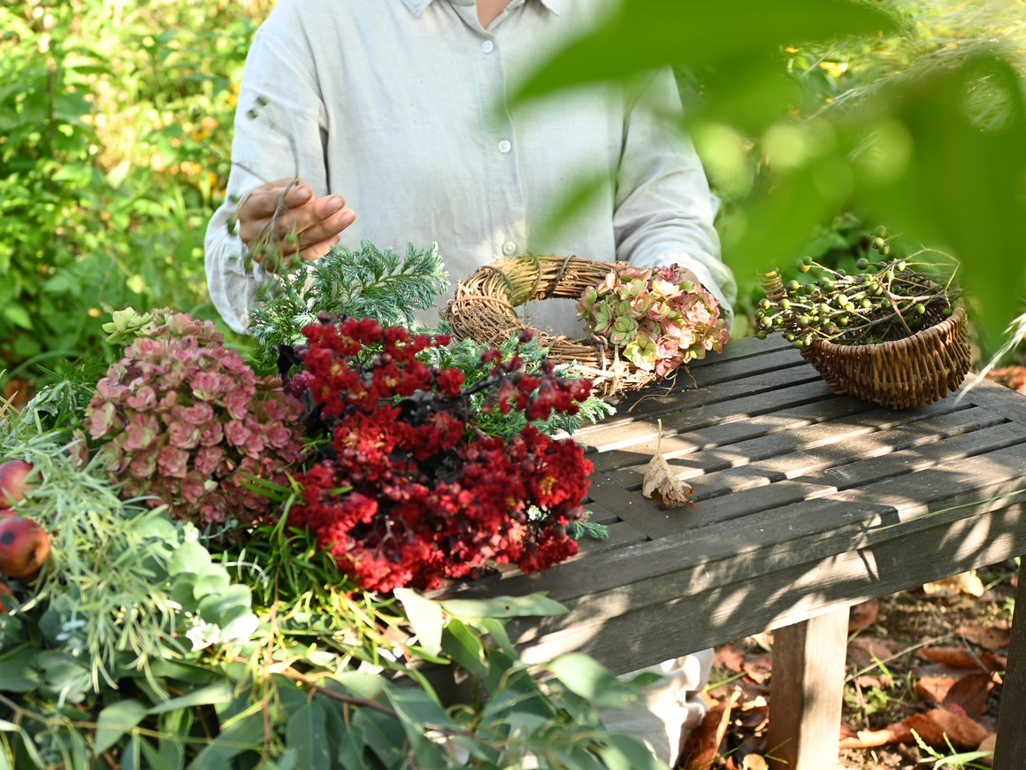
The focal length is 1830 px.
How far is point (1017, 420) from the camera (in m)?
2.230
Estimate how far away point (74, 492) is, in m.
1.725
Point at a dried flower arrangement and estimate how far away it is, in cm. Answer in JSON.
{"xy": [432, 461], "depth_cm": 184.0}
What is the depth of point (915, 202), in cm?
98.8
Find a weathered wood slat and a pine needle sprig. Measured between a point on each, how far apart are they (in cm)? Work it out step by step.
Weathered wood slat: at (813, 524), depth ≈ 198.2 cm
Pine needle sprig: at (344, 295), depth ≈ 203.9 cm
Offset across the image ≈ 57.1 cm
Depth offset = 203.9 - 198.2 = 5.7 cm
Total distance = √(offset across the image² + depth offset²) = √(57.1² + 5.7²) = 57.4 cm
